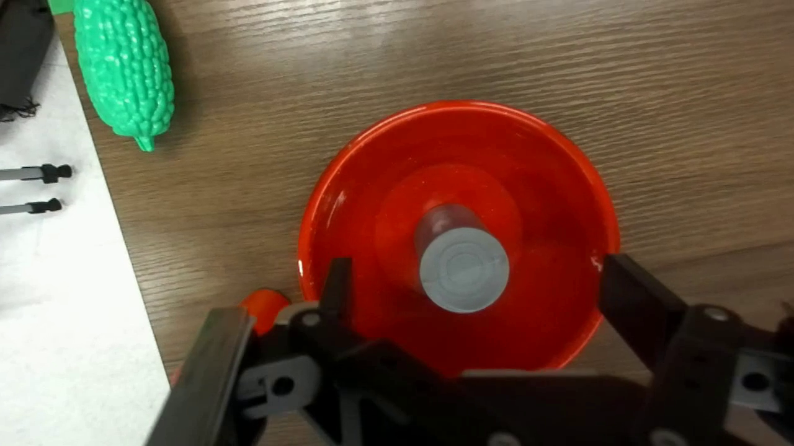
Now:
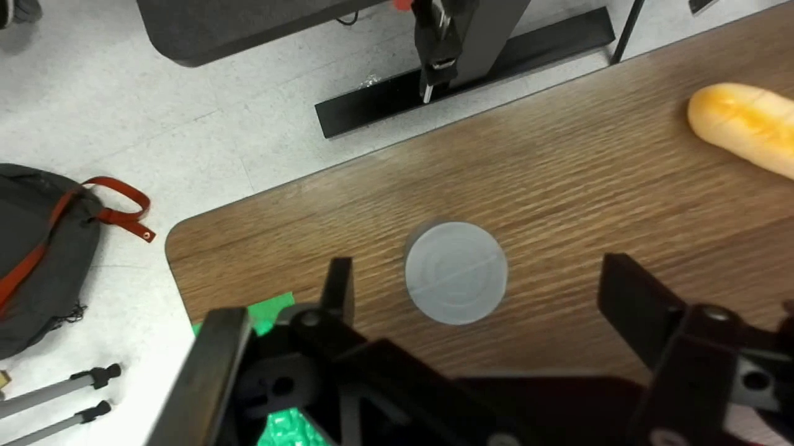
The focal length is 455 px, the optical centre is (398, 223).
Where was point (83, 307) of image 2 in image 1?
[36, 105]
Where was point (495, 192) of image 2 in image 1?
out of view
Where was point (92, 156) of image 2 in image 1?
out of view
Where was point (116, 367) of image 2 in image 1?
[68, 168]
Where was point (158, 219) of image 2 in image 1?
hidden
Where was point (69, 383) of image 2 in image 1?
[19, 171]
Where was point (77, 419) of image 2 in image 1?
[26, 207]
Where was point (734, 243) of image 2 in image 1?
out of view
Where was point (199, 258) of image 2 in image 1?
out of view
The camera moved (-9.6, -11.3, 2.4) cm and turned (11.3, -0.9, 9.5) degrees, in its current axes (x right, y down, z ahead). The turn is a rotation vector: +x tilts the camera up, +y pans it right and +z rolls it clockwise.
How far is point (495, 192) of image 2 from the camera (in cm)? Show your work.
Match in image 1: out of view, so can't triangulate
Depth ≈ 24.8 cm
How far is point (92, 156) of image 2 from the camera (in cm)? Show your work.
Match in image 1: out of view, so can't triangulate
Depth ≈ 95.8 cm
